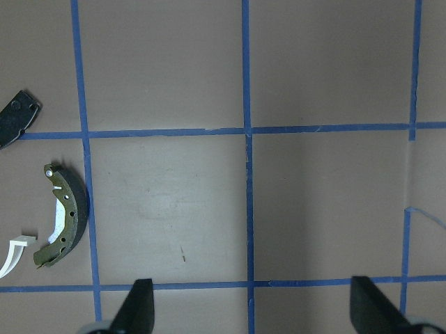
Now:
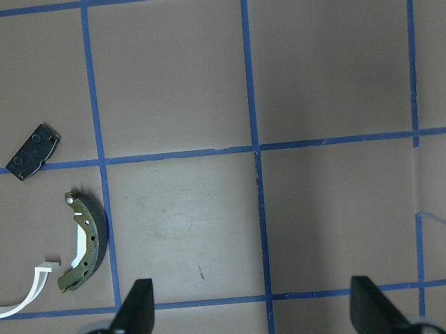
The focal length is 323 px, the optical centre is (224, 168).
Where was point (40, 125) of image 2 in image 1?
[20, 91]
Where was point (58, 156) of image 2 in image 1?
[39, 126]
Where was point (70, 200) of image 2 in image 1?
[50, 173]
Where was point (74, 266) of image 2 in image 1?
[51, 241]
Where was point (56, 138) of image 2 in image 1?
[37, 107]
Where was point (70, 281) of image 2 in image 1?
[47, 256]
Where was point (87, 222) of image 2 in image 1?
[66, 196]
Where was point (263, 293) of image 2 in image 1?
[245, 279]
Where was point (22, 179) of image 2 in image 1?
[0, 147]
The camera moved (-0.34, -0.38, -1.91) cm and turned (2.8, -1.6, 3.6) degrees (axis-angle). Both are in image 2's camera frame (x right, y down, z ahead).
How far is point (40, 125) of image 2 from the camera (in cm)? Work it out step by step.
In image 1: (20, 91)
Lens distortion: small
Without the rotation = (20, 91) rotated by (-2.8, 1.6, -3.6) degrees = (30, 121)
Parallax in x = 30 − 40 = -10 px
Pixels from centre = 30 − 224 = -194 px
Depth = (focal length × move right − pixels from centre × move ahead) ÷ parallax = (323 × (-0.34) − (-194) × (-1.91)) ÷ (-10) = (-109.82 − 370.54) ÷ (-10) = -480.36 ÷ (-10) = 48.0 cm
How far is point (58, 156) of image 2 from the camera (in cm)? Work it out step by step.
In image 1: (39, 126)
Lens distortion: small
Without the rotation = (39, 126) rotated by (-2.8, 1.6, -3.6) degrees = (50, 154)
Parallax in x = 50 − 58 = -8 px, too small to triangulate
Estimated depth ≈ 50.0 cm
